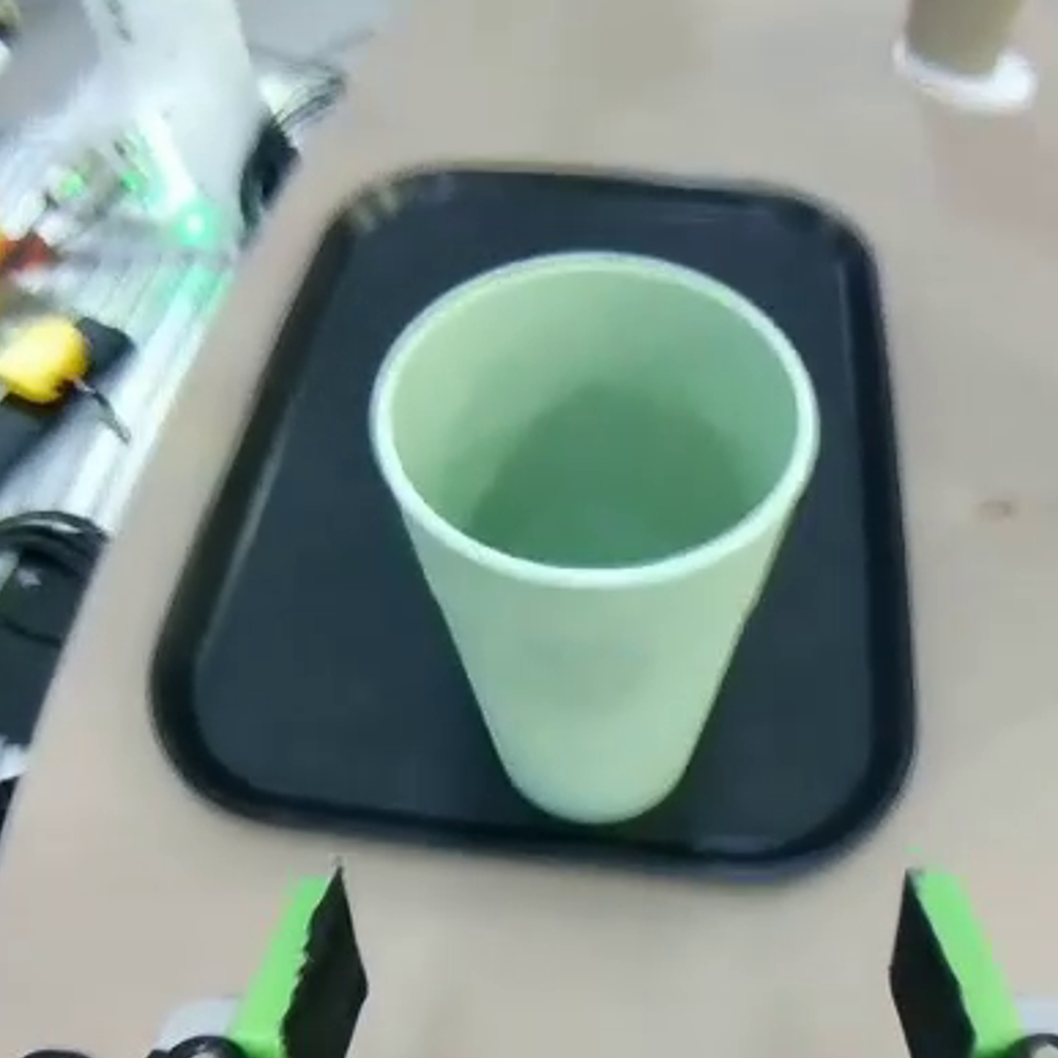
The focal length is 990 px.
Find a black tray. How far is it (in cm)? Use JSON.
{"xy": [310, 698], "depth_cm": 32.8}
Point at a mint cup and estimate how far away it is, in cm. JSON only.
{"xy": [594, 419], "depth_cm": 24.3}
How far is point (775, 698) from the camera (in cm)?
33.0
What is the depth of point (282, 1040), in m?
0.10
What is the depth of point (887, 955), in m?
0.29
